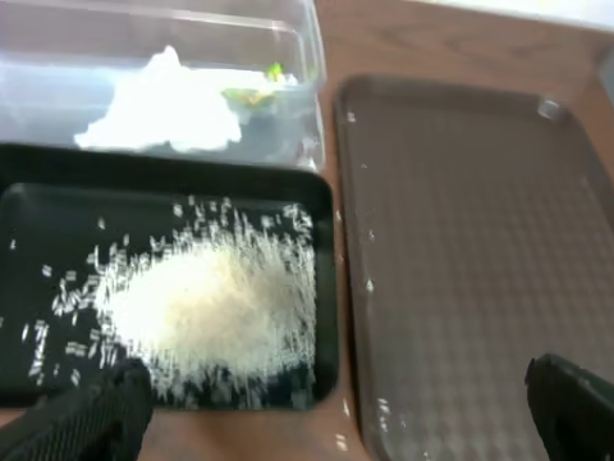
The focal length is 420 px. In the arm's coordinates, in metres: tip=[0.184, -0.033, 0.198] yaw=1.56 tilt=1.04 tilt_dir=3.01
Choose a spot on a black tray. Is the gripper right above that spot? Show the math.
Black tray: at (24, 194)
Going straight down, the gripper lands at: (270, 455)
Error right in the image ≈ -0.210 m
Error up in the image ≈ 0.177 m
Image right, in the arm's axes = (cos(yaw), sin(yaw)) = (cos(1.56), sin(1.56)) = (0.011, 1.000)
Image up, in the arm's axes = (-sin(yaw), cos(yaw)) = (-1.000, 0.011)
Move = error right * image right + error up * image up = -0.210 * (0.011, 1.000) + 0.177 * (-1.000, 0.011) = (-0.179, -0.208) m
New position = tip + move = (0.184, -0.033) + (-0.179, -0.208) = (0.005, -0.241) m
Distance to move = sqrt((-0.179)^2 + (-0.208)^2) = 0.274 m
Lined up (within 0.02 m)? 0.274 >= 0.02, so no
